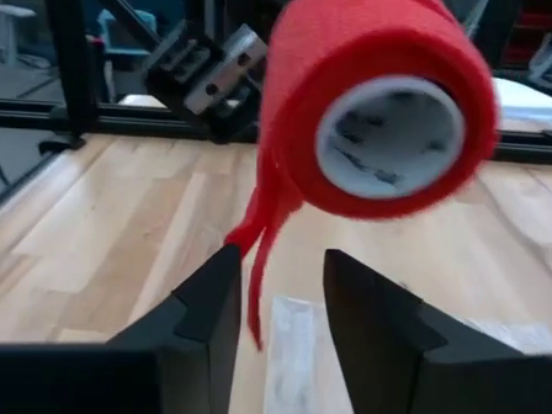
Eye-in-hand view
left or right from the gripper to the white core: Right
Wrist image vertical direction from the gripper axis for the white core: Up
